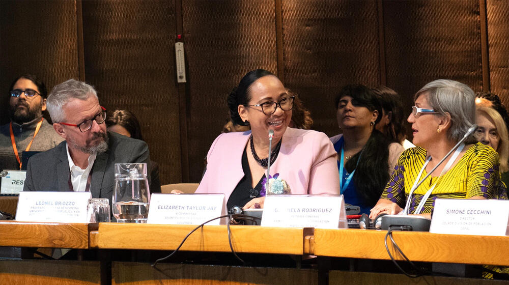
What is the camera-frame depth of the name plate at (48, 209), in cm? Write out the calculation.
Opposite edges: (17, 206), (87, 208)
True size across the view ~ 25.6 cm
Size in the image = sqrt((87 - 17)**2 + (208 - 206)**2) = 70 px
Focal length ~ 2000 px
Distance = focal length * true size / size in the image = 2000 * 25.6 / 70 = 731.4 cm
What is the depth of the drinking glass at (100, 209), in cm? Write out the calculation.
Opposite edges: (99, 198), (99, 222)
True size across the view ~ 9.0 cm
Size in the image = 222 - 198 = 24 px
Distance = focal length * true size / size in the image = 2000 * 9.0 / 24 = 750.0 cm
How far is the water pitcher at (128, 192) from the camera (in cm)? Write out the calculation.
Opposite edges: (131, 163), (130, 222)
True size across the view ~ 21.9 cm
Size in the image = sqrt((131 - 130)**2 + (222 - 163)**2) = 59 px
Distance = focal length * true size / size in the image = 2000 * 21.9 / 59 = 742.4 cm
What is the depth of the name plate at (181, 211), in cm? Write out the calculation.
Opposite edges: (148, 209), (226, 209)
True size across the view ~ 27.4 cm
Size in the image = 226 - 148 = 78 px
Distance = focal length * true size / size in the image = 2000 * 27.4 / 78 = 702.6 cm
